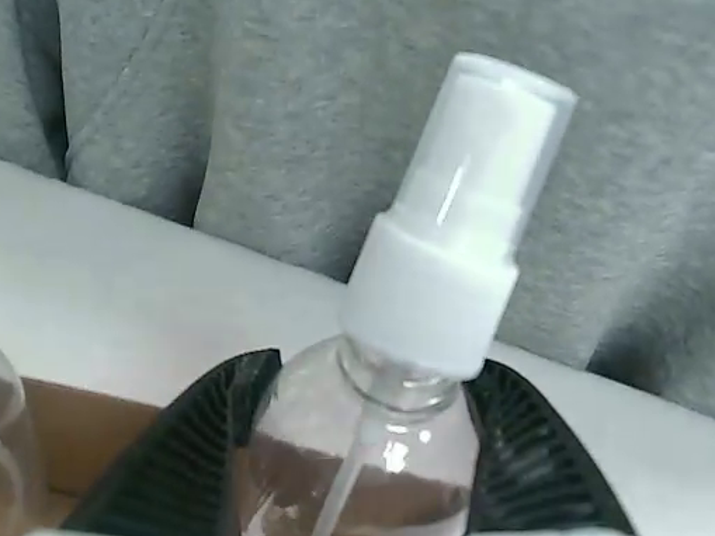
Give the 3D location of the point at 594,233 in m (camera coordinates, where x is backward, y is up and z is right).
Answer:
(-0.273, 0.015, 0.103)

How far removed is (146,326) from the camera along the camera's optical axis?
299 mm

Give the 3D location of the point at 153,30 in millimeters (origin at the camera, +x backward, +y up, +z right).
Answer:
(-298, 111, -95)

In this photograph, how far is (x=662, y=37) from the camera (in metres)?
0.222

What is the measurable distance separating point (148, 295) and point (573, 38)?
0.731 feet

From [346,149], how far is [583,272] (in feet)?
0.406

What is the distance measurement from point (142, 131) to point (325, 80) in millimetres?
118

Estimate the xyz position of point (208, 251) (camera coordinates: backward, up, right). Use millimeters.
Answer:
(-350, 9, -82)

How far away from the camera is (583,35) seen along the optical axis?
0.752 ft

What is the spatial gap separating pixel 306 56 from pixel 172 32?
0.235ft

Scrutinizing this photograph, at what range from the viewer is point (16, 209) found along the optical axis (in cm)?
34.6

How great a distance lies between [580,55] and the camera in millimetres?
233

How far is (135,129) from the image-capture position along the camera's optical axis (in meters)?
0.338

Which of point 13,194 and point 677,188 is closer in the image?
point 677,188

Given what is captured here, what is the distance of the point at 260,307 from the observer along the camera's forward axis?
1.062 feet

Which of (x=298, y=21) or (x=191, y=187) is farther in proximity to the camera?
(x=191, y=187)

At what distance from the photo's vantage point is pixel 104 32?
12.08 inches

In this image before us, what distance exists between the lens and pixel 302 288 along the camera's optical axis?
341 millimetres

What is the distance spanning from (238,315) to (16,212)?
0.447 ft
